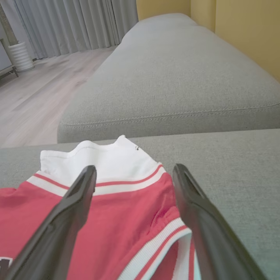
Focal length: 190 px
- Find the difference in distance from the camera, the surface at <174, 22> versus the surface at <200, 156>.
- My estimate is 1.161 m.
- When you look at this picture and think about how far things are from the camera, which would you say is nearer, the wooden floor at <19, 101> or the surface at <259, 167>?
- The surface at <259, 167> is closest.
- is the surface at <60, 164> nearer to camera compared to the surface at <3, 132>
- Yes
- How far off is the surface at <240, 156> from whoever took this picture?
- Somewhere near 0.215 m.
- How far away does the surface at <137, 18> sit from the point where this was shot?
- Roughly 3.045 m.
